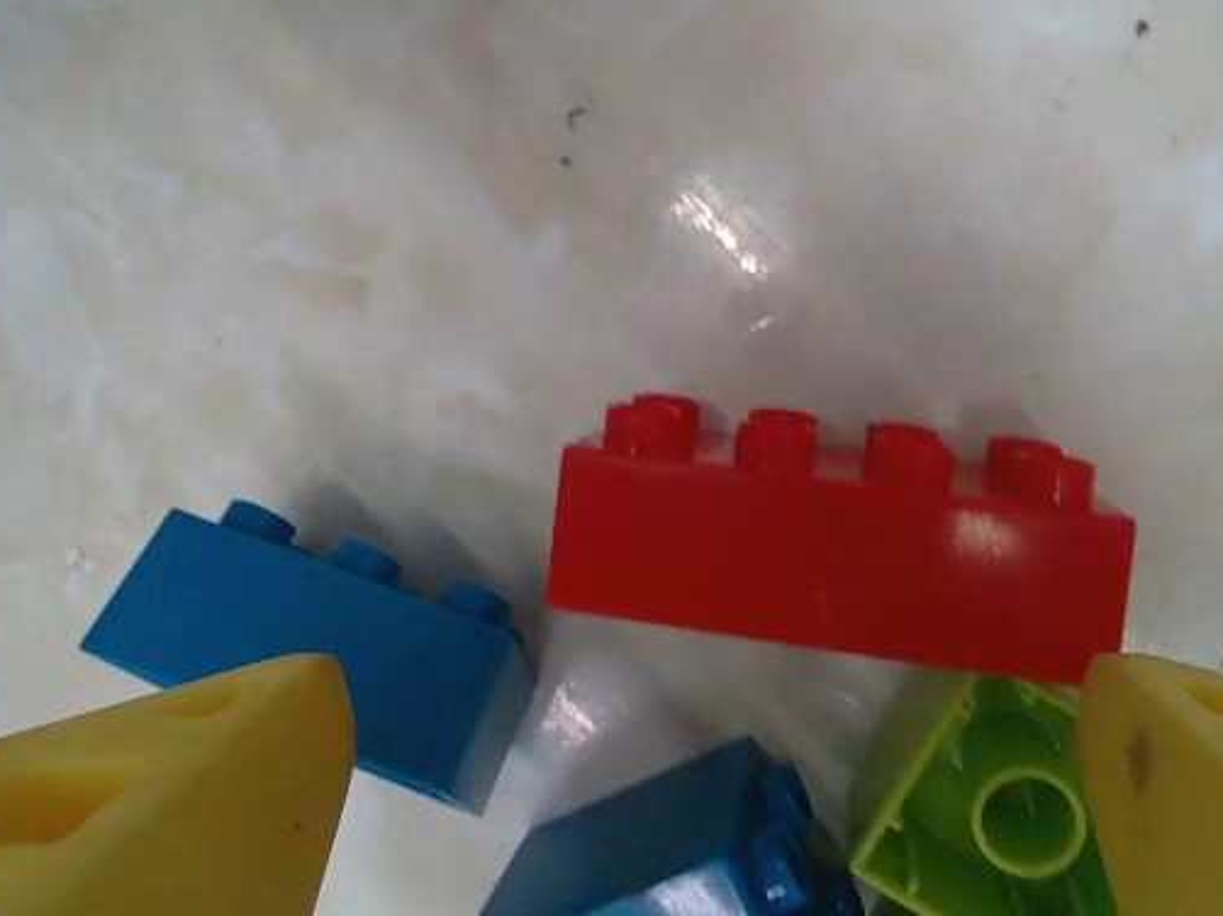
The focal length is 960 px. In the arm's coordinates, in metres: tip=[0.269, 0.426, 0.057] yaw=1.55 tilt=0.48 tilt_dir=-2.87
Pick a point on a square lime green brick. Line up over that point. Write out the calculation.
Square lime green brick: at (965, 795)
Going straight down, the gripper lands at: (733, 656)
Offset right in the picture ~ 0.027 m
Offset up in the picture ~ -0.020 m
Picture right, in the arm's axes = (cos(yaw), sin(yaw)) = (cos(1.55), sin(1.55)) = (0.021, 1.000)
Picture up, in the arm's axes = (-sin(yaw), cos(yaw)) = (-1.000, 0.021)
Move = offset right * picture right + offset up * picture up = 0.027 * (0.021, 1.000) + (-0.020) * (-1.000, 0.021) = (0.021, 0.027) m
Target = tip + move = (0.269, 0.426) + (0.021, 0.027) = (0.290, 0.453) m
Distance to move = sqrt(0.021**2 + 0.027**2) = 0.034 m
Lined up before the move (within 0.02 m)? 0.034 >= 0.02, so no
